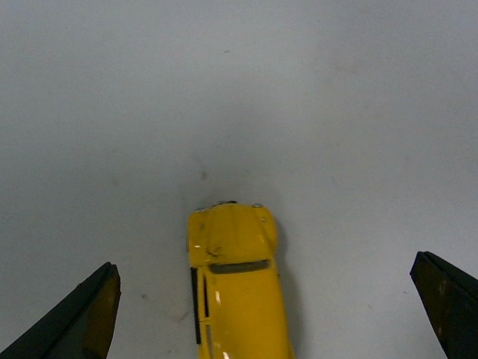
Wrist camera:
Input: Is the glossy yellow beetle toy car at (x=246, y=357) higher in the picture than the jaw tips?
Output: No.
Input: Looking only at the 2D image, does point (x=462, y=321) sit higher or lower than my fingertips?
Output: Point (x=462, y=321) is lower in the 2D image.
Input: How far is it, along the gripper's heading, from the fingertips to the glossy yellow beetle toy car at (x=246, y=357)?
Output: The approach-axis offset between the TCP and the glossy yellow beetle toy car at (x=246, y=357) is 22mm.
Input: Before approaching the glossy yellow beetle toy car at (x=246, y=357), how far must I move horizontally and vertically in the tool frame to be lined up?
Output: To line the gripper up with the glossy yellow beetle toy car at (x=246, y=357) in its own frame, it should move 3mm right and 74mm down.
